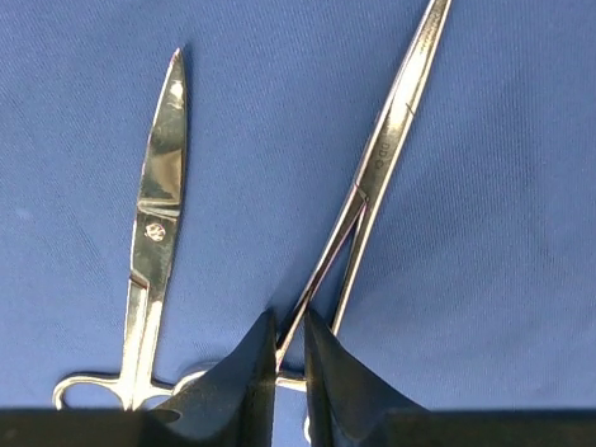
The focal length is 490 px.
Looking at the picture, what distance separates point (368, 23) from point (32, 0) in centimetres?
6.8

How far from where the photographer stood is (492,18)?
10.1cm

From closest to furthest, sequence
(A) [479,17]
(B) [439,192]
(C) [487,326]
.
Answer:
1. (A) [479,17]
2. (B) [439,192]
3. (C) [487,326]

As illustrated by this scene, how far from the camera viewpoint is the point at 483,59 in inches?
4.16

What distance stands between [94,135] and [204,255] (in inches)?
1.61

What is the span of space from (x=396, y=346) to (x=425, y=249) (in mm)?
36

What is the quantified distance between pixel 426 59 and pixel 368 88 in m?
0.013

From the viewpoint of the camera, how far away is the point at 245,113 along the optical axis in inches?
4.43

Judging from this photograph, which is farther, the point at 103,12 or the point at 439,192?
the point at 439,192

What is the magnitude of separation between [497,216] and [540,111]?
27 mm

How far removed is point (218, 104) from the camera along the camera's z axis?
0.112 metres

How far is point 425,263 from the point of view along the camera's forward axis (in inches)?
5.24

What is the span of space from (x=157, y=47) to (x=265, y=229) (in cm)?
5.0

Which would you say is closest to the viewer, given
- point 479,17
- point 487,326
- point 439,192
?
point 479,17

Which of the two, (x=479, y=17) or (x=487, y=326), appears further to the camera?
(x=487, y=326)

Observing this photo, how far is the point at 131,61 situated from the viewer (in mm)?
107

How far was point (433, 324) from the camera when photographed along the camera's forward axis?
144 millimetres

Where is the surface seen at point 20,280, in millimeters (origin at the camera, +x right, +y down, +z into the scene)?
(-79, 16, 137)

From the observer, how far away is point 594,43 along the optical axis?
10.4 centimetres

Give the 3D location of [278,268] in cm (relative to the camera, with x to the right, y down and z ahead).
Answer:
(-0.5, 1.2, 13.4)

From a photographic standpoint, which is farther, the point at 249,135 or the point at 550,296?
the point at 550,296

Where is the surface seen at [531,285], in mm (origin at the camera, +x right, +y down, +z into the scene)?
(65, 17, 136)

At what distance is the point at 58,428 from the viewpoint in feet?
0.104
